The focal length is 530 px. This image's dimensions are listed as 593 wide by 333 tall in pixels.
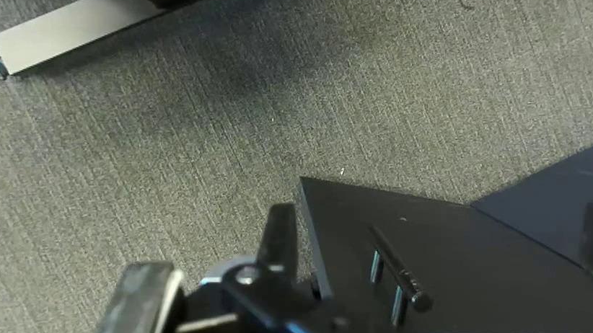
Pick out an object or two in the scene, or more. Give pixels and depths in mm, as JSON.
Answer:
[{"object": "door", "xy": [478, 261], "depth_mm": 546}]

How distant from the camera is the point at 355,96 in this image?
3.316 ft

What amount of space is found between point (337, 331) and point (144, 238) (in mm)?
1010

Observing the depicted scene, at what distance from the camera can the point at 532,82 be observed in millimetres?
997

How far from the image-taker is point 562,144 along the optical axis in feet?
3.316

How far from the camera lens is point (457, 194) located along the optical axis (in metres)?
1.031

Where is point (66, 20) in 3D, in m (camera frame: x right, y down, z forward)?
(-0.383, -0.246, 0.935)

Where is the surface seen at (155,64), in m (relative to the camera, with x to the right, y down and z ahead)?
(-0.257, -0.188, 1.006)

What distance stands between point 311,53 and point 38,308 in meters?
0.711

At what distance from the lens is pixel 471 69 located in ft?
3.269

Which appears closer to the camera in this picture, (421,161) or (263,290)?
(263,290)

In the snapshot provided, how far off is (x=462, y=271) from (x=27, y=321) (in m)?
0.897

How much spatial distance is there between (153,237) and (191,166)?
15.6 centimetres

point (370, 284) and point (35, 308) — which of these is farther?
point (35, 308)

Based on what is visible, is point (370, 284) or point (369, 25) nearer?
point (370, 284)

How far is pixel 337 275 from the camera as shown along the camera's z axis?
437 millimetres

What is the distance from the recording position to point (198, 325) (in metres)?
0.112

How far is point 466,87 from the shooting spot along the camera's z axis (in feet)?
3.285
